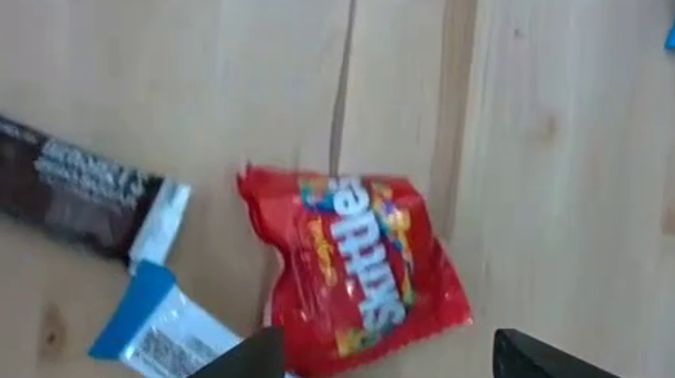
Input: How far is the red packet from where the fingertips are?
Output: 4.3 cm from the fingertips.
